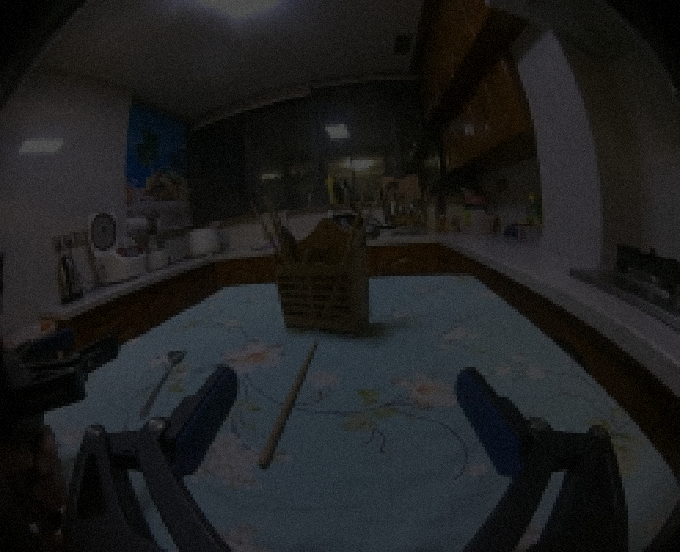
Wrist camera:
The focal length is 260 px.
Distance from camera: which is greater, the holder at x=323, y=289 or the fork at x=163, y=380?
the holder
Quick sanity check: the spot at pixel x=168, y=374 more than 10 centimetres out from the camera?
yes
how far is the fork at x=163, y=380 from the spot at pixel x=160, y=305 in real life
about 107.5 centimetres
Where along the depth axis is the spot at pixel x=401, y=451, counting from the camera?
about 17.8 centimetres
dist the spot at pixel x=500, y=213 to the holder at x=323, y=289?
about 169.6 centimetres
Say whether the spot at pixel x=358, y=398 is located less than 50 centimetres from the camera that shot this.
yes
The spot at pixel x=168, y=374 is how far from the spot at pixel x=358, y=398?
about 27.6 centimetres
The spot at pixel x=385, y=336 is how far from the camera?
about 39.1 centimetres
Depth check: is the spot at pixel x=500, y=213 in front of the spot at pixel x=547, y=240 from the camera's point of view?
no
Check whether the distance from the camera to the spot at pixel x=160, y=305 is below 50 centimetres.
no
